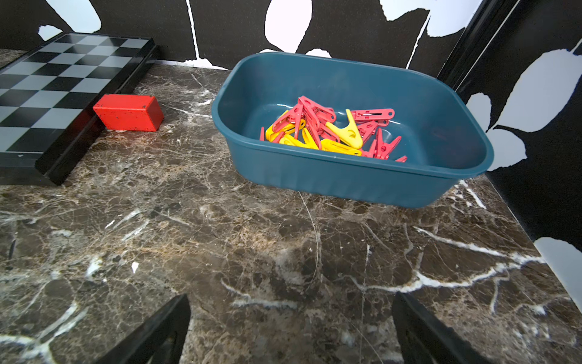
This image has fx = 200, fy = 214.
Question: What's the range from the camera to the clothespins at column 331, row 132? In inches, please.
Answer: It's about 10.1 inches away.

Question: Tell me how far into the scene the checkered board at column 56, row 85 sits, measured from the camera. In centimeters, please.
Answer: Roughly 24.4 centimeters.

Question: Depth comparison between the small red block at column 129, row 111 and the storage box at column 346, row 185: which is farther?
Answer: The small red block lies farther out.

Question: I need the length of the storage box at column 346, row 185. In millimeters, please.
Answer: around 244 millimeters

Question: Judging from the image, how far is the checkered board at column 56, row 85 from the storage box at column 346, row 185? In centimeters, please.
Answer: roughly 35.4 centimeters

